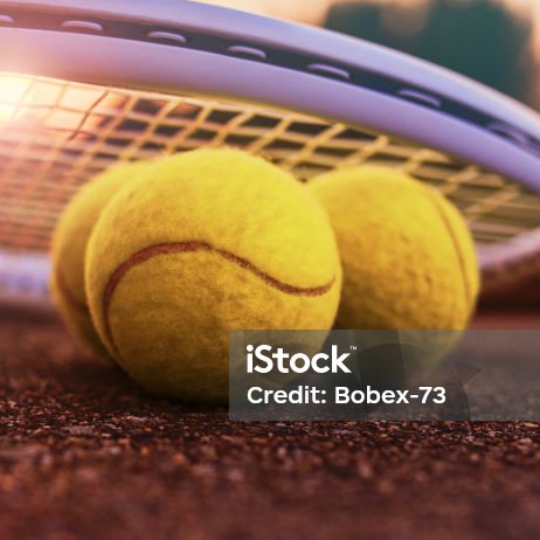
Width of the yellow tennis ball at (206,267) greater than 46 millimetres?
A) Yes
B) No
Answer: A
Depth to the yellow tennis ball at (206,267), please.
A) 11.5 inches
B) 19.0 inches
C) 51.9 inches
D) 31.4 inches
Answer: A
